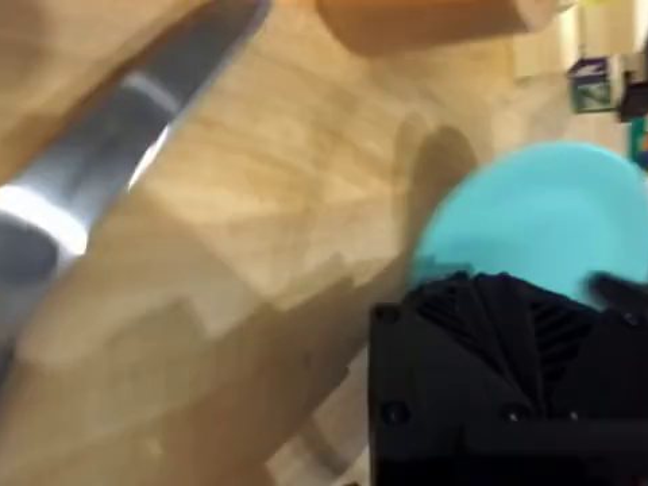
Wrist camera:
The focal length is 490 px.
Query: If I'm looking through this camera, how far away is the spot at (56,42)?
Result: Approximately 9.3 cm.
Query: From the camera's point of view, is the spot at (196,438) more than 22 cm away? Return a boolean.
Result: false
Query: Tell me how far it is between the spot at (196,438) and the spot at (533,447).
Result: It comes to 8.2 cm.
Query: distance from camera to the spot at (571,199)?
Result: Roughly 22.0 cm from the viewpoint.
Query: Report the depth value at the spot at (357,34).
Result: Around 15.0 cm.
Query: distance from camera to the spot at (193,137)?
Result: I'd estimate 11.8 cm.
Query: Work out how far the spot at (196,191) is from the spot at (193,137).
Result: The distance is about 1.3 cm.
